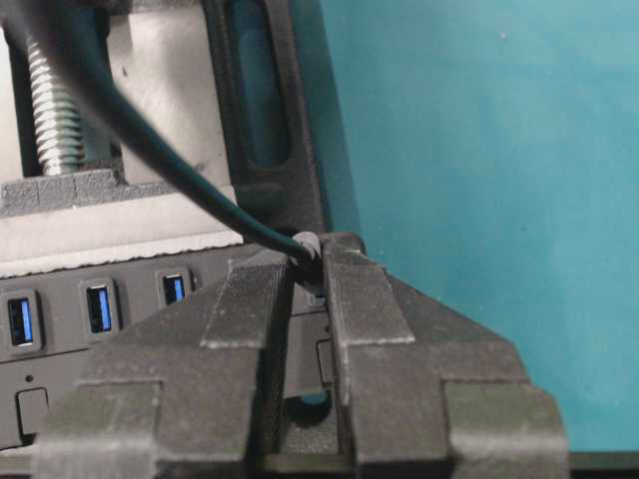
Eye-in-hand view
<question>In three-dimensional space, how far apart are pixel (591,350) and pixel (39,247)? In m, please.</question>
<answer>0.200 m</answer>
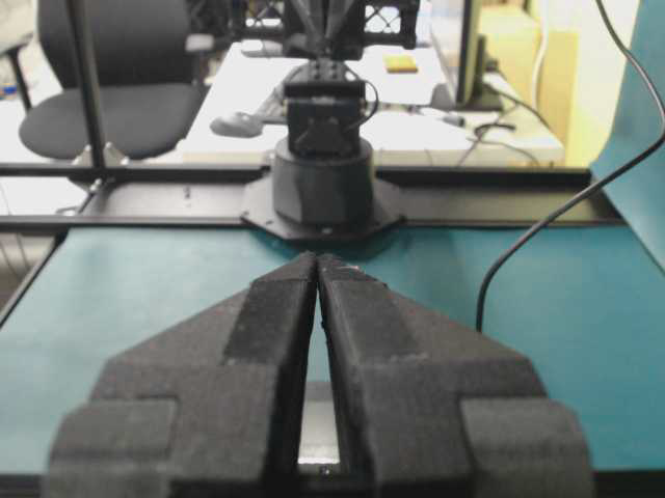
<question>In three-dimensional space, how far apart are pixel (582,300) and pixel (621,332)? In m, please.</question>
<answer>0.050 m</answer>
